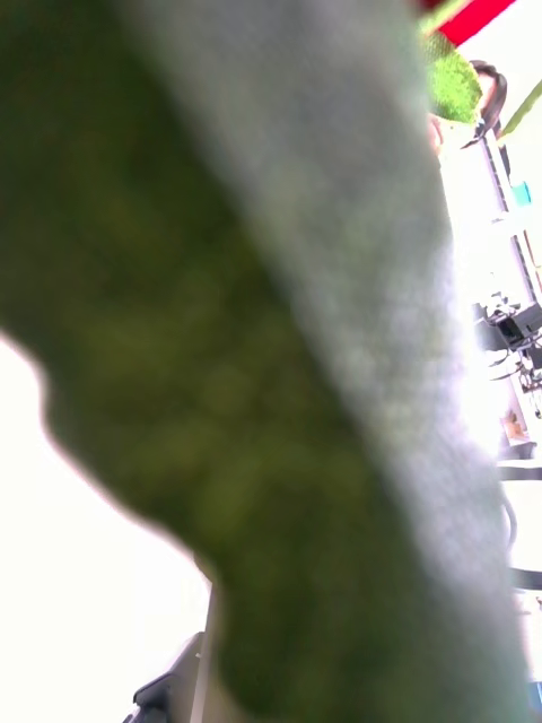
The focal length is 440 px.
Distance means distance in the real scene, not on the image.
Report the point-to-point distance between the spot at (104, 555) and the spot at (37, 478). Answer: 9.3 cm.
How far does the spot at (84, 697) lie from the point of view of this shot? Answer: 33.4 cm.
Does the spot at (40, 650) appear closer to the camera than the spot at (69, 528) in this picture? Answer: Yep.
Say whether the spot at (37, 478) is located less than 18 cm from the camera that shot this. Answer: Nope.
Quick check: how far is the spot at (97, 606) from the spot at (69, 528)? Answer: 7.0 cm.
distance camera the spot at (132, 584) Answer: 40.6 cm.
